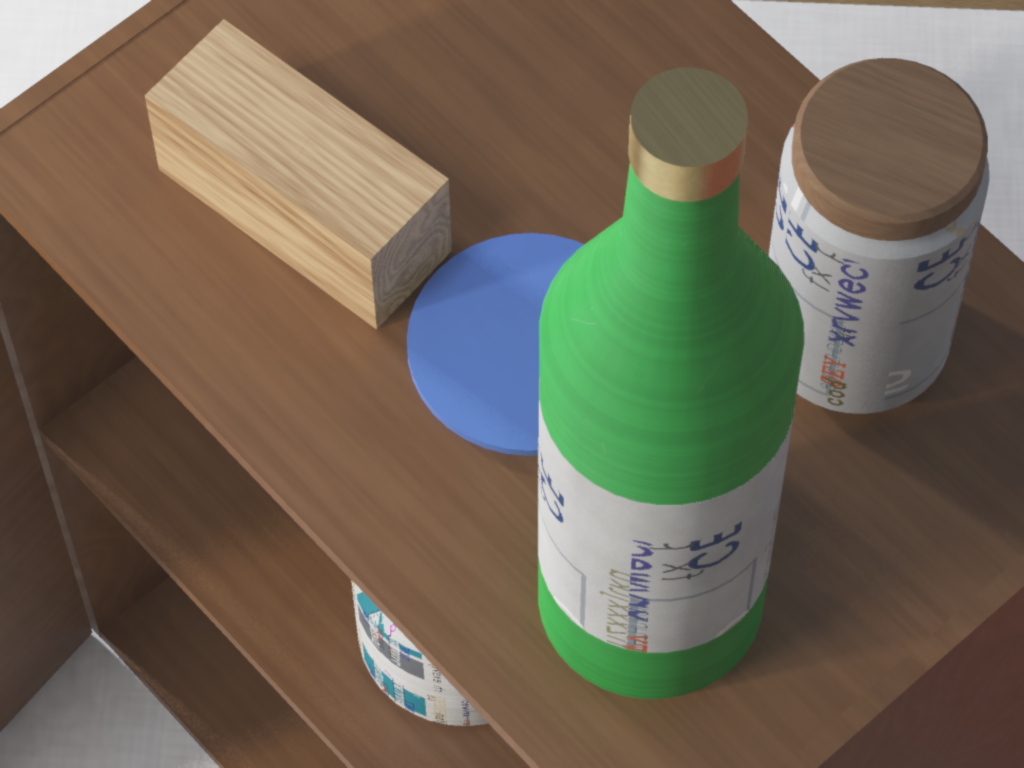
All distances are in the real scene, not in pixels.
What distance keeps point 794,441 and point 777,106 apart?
13.6 centimetres

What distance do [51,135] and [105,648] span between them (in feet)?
1.442

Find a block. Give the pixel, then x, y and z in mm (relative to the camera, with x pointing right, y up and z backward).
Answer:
(300, 173), at (-72, 72, -1117)

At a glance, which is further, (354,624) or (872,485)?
(354,624)

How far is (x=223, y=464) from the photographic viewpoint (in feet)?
4.462

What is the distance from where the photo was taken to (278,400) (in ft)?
3.714

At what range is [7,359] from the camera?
1314 mm

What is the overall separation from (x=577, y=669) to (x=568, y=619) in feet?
0.113

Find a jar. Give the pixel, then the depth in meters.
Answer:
(879,228), 1.015 meters

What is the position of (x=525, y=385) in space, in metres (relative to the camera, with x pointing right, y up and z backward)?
(0.005, -0.001, -1.130)

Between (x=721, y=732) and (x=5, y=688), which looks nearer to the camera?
(x=721, y=732)

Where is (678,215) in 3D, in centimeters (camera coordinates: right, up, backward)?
(4.3, 4.4, -84.6)

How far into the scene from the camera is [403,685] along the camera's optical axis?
1.280 m

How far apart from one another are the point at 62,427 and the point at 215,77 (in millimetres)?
278

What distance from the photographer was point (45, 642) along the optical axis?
152.2 centimetres

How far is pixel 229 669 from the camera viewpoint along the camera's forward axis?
1.549 metres

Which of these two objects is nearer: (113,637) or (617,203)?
(617,203)

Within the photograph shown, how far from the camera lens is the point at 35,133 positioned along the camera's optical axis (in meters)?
1.183

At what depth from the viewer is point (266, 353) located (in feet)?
3.742
